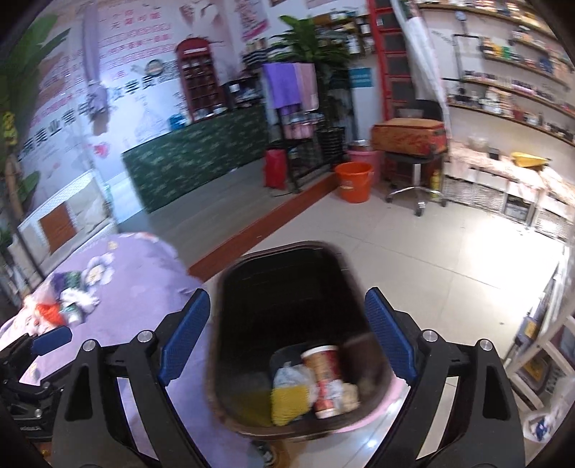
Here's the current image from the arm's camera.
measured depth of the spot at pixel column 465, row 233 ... 1.102 meters
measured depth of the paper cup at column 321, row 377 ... 0.371 meters
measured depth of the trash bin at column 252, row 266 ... 0.385 meters
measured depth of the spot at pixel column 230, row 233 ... 1.391 meters
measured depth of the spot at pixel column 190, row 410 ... 0.163 meters
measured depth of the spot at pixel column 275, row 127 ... 2.778 meters
